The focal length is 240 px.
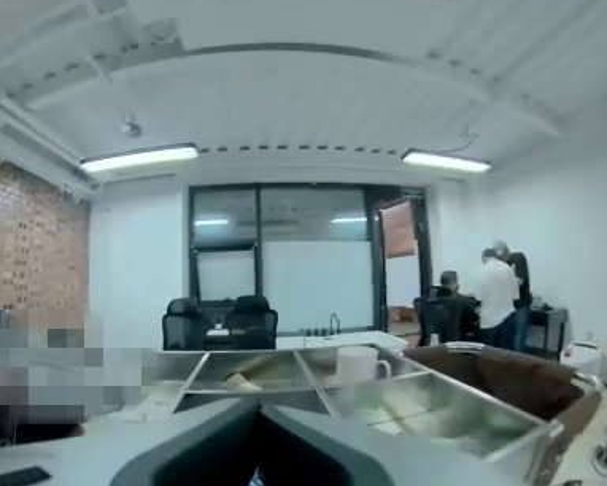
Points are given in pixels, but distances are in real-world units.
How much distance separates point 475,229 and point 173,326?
3834mm

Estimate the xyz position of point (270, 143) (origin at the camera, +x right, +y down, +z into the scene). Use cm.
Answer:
(-34.6, -115.2, 271.0)

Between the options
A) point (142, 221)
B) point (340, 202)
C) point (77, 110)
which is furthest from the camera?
point (340, 202)

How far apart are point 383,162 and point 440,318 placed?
192.8 centimetres

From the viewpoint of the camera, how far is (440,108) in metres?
2.101

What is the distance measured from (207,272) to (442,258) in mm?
3056

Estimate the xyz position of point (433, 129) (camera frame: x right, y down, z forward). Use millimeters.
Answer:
(1408, -1233, 2455)

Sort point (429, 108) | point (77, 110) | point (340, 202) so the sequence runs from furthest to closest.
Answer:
1. point (340, 202)
2. point (429, 108)
3. point (77, 110)

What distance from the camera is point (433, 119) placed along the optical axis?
2292mm

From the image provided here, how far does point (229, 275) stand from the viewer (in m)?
2.951

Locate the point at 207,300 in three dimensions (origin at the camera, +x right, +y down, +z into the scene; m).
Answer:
(-1.217, 0.728, 2.817)

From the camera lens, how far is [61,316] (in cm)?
184.3

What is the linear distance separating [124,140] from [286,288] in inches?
102.28

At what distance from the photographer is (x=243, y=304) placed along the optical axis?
202.5cm

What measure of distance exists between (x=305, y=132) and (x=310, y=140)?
17.0 centimetres

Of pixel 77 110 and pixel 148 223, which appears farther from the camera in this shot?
pixel 148 223

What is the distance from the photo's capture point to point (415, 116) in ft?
7.439

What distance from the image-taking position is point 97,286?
2.409m

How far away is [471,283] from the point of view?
9.564ft

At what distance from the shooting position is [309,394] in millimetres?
311

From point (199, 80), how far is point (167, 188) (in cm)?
157.5

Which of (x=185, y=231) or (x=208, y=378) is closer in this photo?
(x=208, y=378)

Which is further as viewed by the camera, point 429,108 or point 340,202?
point 340,202
